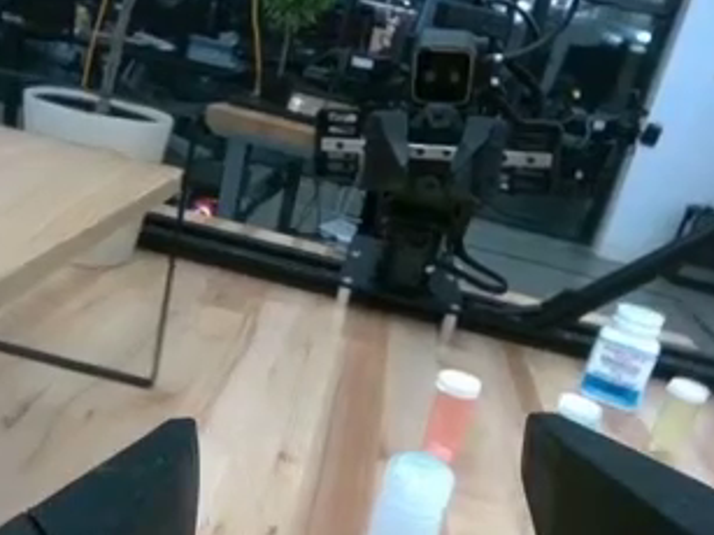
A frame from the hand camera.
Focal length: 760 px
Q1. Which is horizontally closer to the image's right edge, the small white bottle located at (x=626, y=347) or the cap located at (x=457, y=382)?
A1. The small white bottle.

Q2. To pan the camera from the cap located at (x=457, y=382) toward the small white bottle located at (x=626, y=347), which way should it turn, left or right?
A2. Right.

